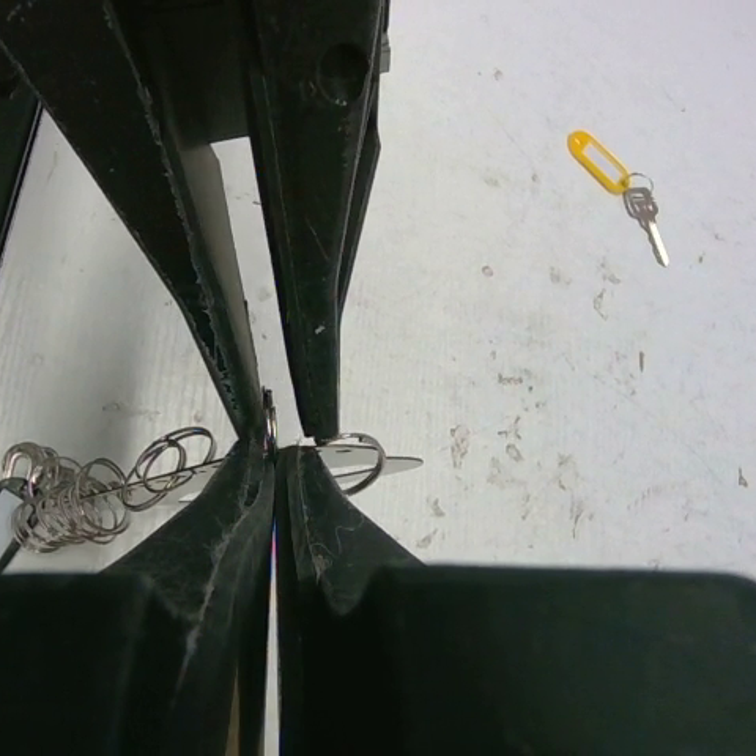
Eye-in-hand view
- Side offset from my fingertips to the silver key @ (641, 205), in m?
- 0.23 m right
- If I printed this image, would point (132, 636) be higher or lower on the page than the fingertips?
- Lower
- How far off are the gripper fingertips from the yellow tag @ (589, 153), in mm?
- Approx. 374 mm
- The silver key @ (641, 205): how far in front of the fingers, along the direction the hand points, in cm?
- Approx. 28 cm
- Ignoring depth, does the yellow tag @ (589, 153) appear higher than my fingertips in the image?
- Yes
